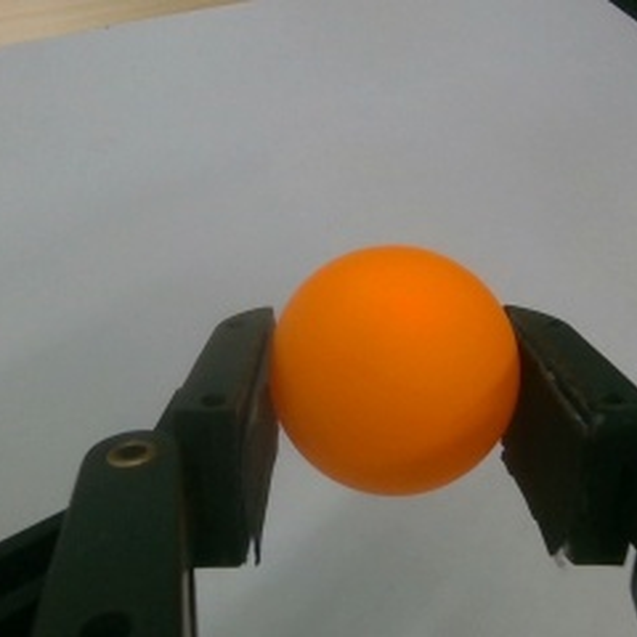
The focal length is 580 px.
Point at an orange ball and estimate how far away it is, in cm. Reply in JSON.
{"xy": [396, 351], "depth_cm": 7.0}
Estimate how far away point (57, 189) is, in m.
0.24
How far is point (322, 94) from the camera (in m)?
0.32
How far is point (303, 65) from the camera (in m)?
0.33
